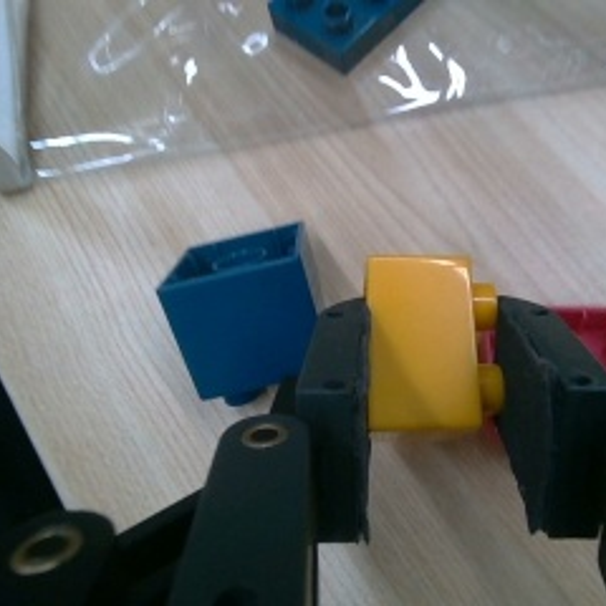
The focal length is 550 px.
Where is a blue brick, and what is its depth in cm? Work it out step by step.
Location: (238, 296)
Opposite edges: (175, 334), (315, 302)
Span in pixels = sqrt((315 - 175)**2 + (334 - 302)**2) = 144 px
Real span ~ 3.1 cm
Distance = focal length * real span / span in pixels = 550 * 3.1 / 144 = 11.8 cm
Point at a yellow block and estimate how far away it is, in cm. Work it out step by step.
Location: (435, 296)
Opposite edges: (432, 257), (436, 431)
Span in pixels = sqrt((436 - 432)**2 + (431 - 257)**2) = 174 px
Real span ~ 3.1 cm
Distance = focal length * real span / span in pixels = 550 * 3.1 / 174 = 9.8 cm
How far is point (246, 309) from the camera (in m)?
0.118
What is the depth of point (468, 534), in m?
0.125
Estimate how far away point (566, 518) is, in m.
0.077
